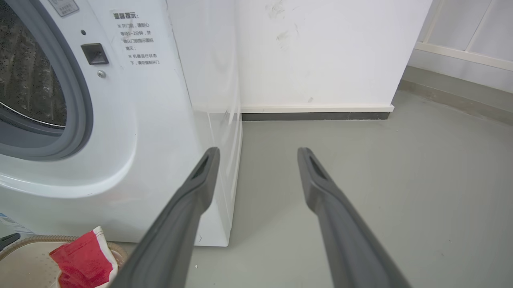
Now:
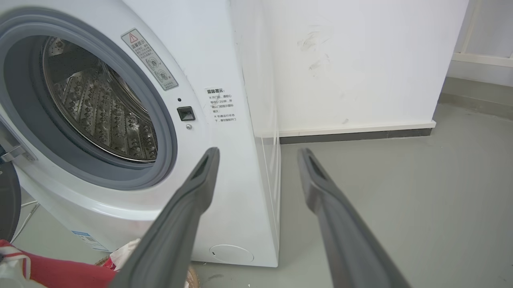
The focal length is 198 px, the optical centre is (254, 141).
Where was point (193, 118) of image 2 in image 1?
[105, 61]
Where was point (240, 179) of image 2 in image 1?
[174, 147]
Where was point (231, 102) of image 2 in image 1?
[149, 35]
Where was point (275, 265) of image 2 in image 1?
[225, 244]
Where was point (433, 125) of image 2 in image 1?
[391, 109]
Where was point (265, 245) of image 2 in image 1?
[213, 224]
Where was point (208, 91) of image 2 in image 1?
[115, 15]
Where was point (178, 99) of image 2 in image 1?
[82, 31]
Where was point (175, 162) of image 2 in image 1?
[92, 125]
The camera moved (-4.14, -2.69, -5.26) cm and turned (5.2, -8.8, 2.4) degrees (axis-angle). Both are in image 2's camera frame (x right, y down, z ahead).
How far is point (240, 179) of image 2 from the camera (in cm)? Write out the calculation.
In image 1: (174, 147)
Lens distortion: small
Without the rotation = (174, 147) rotated by (-5.2, 8.8, -2.4) degrees = (208, 167)
Shift in x = 208 - 240 = -32 px
Pixels from centre = 208 - 254 = -46 px
Depth = (focal length * move right - pixels from centre * move ahead) / shift = (198 * (-4.14) - (-46) * (-5.26)) / (-32) = (-819.72 - 241.96) / (-32) = -1061.68 / (-32) = 33.2 cm
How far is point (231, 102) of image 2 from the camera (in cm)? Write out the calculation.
In image 1: (149, 35)
Lens distortion: small
Without the rotation = (149, 35) rotated by (-5.2, 8.8, -2.4) degrees = (185, 66)
Shift in x = 185 - 231 = -46 px
Pixels from centre = 185 - 254 = -69 px
Depth = (focal length * move right - pixels from centre * move ahead) / shift = (198 * (-4.14) - (-69) * (-5.26)) / (-46) = (-819.72 - 362.94) / (-46) = -1182.66 / (-46) = 25.7 cm
